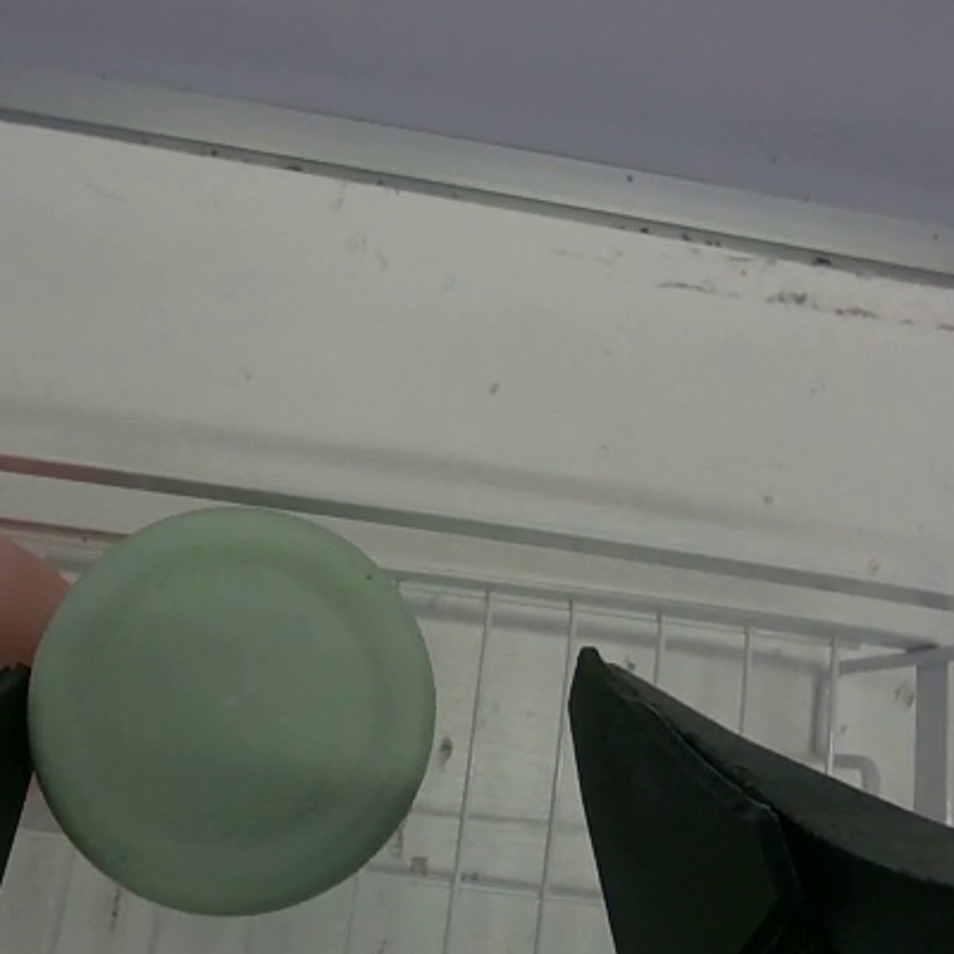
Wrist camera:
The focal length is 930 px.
Does a 10 cm opening suffice to grasp the green tumbler across its width? Answer: Yes
How far into the scene is the green tumbler, counting from the camera (cm)? Leave out the unit. Answer: 13.6
